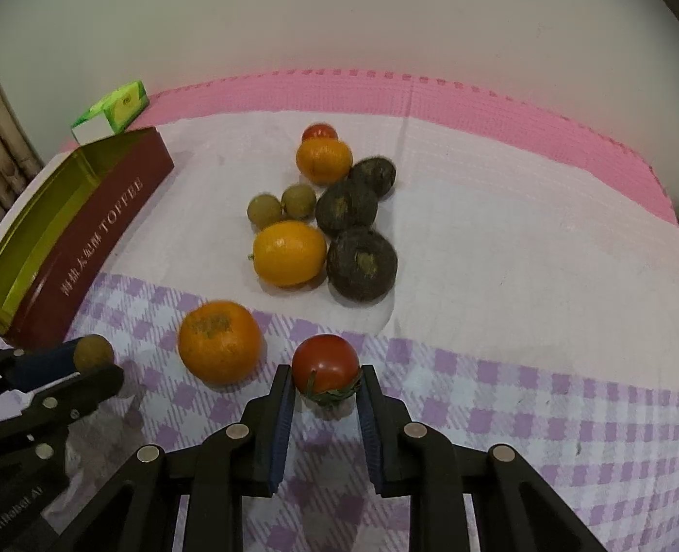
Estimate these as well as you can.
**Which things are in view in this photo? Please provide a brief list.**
Tomatoes, orange and dark green round produce, small brownish-green balls, a toffee box, a green and yellow packet, checked cloth, robot grippers

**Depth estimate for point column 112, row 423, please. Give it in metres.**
0.122 m

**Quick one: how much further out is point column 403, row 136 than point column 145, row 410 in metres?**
0.134 m

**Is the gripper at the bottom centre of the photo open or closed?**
The gripper is closed around a red tomato.

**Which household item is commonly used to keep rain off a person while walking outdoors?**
An umbrella

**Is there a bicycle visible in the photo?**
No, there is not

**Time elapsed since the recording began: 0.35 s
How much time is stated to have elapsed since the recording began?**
The stated elapsed time is 0.35 s.

